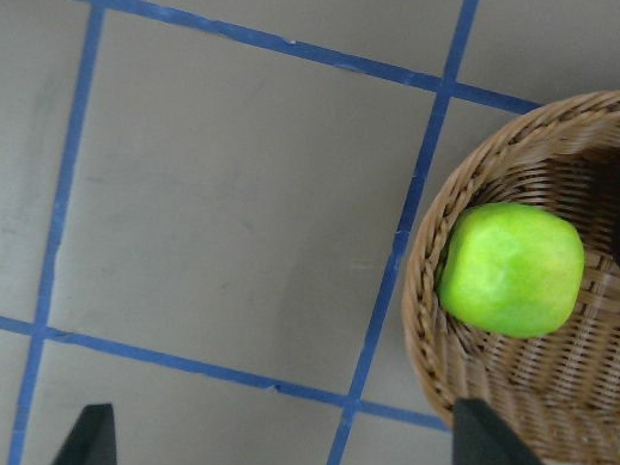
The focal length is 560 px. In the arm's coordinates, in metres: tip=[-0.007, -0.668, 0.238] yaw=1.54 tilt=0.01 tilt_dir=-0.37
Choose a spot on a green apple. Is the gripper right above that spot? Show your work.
Green apple: pixel (512, 269)
Spot straight below the gripper: (257, 255)
Error right in the picture ≈ 0.144 m
Error up in the picture ≈ 0.003 m
Picture right, in the arm's axes = (cos(yaw), sin(yaw)) = (cos(1.54), sin(1.54)) = (0.031, 1.000)
Picture up, in the arm's axes = (-sin(yaw), cos(yaw)) = (-1.000, 0.031)
Move = error right × picture right + error up × picture up = 0.144 × (0.031, 1.000) + 0.003 × (-1.000, 0.031) = (0.001, 0.144) m
New position = tip + move = (-0.007, -0.668) + (0.001, 0.144) = (-0.006, -0.524) m
Distance to move = √(0.001² + 0.144²) = 0.144 m
Lined up (within 0.02 m)? 0.144 ≥ 0.02, so no
